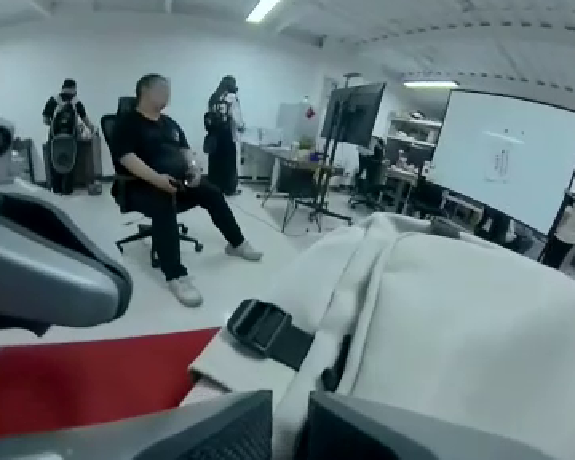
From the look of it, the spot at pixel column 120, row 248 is 1.9 m from the camera.
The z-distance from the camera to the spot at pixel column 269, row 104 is 4.1 m.
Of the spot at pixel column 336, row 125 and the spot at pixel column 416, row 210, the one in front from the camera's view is the spot at pixel column 336, row 125.
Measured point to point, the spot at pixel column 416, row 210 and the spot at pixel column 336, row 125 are 1.8 m apart.
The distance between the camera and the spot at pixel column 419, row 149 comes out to 4.3 m.
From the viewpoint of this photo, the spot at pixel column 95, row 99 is 3.0 m away.
